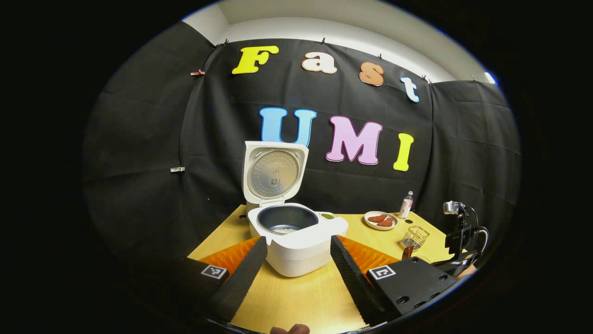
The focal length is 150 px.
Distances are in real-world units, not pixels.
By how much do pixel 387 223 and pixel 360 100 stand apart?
839 mm

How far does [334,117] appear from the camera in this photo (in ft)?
2.626

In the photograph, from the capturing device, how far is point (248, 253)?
10.3cm

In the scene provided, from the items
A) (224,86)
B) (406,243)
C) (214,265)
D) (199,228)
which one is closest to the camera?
(214,265)

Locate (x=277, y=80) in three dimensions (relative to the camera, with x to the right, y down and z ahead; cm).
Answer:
(-11.4, -61.3, 74.6)

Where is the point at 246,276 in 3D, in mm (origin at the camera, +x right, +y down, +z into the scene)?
(-37, 89, 78)

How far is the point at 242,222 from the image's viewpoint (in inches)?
24.72

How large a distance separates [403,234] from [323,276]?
0.495 metres

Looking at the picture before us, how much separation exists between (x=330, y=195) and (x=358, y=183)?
0.198 meters

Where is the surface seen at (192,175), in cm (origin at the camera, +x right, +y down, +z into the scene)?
(-64.7, 4.0, 76.0)

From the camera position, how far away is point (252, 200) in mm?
490

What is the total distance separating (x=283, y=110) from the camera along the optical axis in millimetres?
786

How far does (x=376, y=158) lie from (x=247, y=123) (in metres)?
0.825

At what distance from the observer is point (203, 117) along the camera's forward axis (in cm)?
72.5

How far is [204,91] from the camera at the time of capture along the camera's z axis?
0.688 metres

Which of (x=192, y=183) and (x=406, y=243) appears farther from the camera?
(x=192, y=183)

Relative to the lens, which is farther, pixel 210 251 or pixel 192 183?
pixel 192 183

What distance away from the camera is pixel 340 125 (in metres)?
0.809

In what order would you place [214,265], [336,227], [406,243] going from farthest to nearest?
[406,243]
[336,227]
[214,265]

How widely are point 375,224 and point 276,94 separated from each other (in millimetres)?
990

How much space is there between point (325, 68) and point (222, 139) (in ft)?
2.726

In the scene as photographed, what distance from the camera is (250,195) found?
479 mm

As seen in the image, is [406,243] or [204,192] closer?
[406,243]
